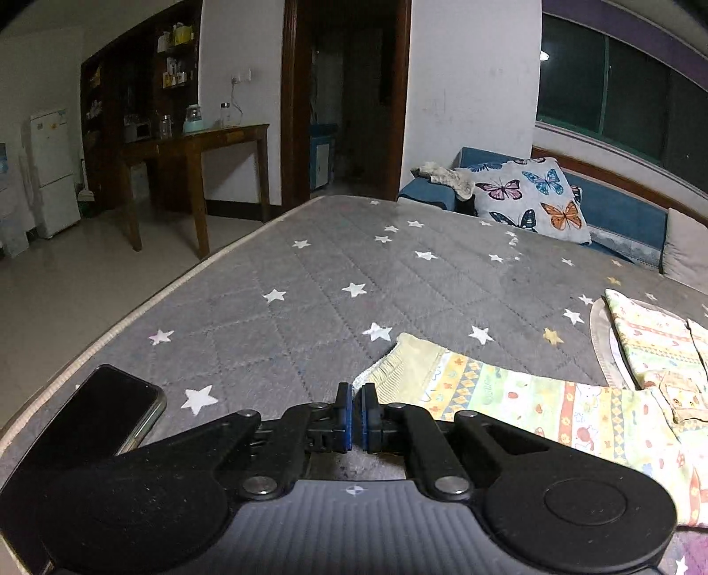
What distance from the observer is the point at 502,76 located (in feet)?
4.51

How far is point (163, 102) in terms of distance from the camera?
2.17 meters

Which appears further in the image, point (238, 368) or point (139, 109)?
point (139, 109)

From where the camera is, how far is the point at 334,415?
11.2 centimetres

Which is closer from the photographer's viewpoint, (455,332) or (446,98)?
(455,332)

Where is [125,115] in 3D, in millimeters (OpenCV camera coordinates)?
(-2676, -2271, 2592)

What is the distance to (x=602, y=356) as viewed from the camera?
245 millimetres

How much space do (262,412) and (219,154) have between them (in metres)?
2.61

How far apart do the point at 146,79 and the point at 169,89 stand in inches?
31.69

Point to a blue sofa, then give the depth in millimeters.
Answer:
[619, 212], 1375 millimeters

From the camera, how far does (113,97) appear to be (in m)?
2.38

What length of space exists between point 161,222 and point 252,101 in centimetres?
137.5

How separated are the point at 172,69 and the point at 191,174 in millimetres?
1697

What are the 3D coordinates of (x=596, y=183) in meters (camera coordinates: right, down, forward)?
(1.350, -0.720, 1.379)

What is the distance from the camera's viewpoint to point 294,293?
0.31 metres

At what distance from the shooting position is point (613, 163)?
65.27 inches

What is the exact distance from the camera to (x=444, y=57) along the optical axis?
1.43 meters

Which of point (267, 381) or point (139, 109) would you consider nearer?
point (267, 381)
